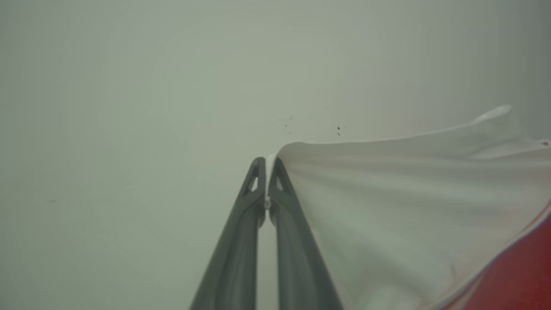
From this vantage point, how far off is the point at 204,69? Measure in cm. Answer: about 43.0 cm
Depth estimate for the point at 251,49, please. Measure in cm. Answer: about 44.7 cm
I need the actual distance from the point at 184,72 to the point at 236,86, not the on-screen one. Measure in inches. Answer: about 4.4 in
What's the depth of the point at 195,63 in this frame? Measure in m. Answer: about 0.429 m
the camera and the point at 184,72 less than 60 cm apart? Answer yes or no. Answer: yes
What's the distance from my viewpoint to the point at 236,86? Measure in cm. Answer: about 43.7 cm
